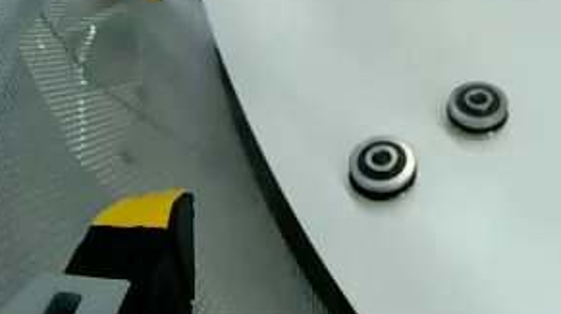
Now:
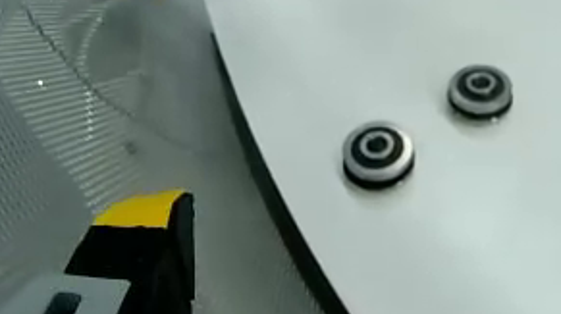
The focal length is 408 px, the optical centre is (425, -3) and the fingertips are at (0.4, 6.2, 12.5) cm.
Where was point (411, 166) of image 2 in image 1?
[413, 179]
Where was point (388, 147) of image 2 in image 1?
[392, 160]
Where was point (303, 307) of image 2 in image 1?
[305, 309]
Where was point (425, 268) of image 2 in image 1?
[429, 275]
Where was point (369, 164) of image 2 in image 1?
[374, 176]
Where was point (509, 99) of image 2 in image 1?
[505, 114]
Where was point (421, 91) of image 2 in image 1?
[419, 106]
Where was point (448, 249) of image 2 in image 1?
[450, 257]
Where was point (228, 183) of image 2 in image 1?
[234, 192]
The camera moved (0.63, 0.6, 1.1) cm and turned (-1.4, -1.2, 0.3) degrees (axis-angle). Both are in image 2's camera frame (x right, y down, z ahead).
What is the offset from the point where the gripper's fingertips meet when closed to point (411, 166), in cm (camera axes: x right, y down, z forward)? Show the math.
Match in image 1: (413, 179)
Lens distortion: large, but it has little effect on this depth
Without the rotation = (413, 179) rotated by (1.4, 1.2, -0.3) degrees = (423, 167)
Shift in x = 423 - 411 = 12 px
Pixels from centre = 423 - 425 = -2 px
Depth = (focal length * move right - pixels from centre * move ahead) / shift = (408 * 0.63 - (-2) * 1.1) / 12 = (257.04 - (-2.2)) / 12 = 259.24 / 12 = 21.6 cm
Right of the camera ≈ -0.8 cm
Down from the camera ≈ 9.6 cm
Offset = (right, down, depth) - fingertips = (-0.8, 9.6, 21.6) - (0.4, 6.2, 12.5) = (-1.2, 3.4, 9.1) cm
Between the fingers? no
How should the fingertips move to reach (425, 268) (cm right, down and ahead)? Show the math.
Match in image 1: (429, 275)
Lens distortion: large, but it has little effect on this depth
Without the rotation = (429, 275) rotated by (1.4, 1.2, -0.3) degrees = (439, 261)
Shift in x = 439 - 425 = 14 px
Pixels from centre = 439 - 425 = 14 px
Depth = (focal length * move right - pixels from centre * move ahead) / shift = (408 * 0.63 - 14 * 1.1) / 14 = (257.04 - 15.4) / 14 = 241.64 / 14 = 17.3 cm
Right of the camera ≈ 0.0 cm
Down from the camera ≈ 13.7 cm
Offset = (right, down, depth) - fingertips = (0.0, 13.7, 17.3) - (0.4, 6.2, 12.5) = (-0.4, 7.5, 4.8) cm
Between the fingers? no
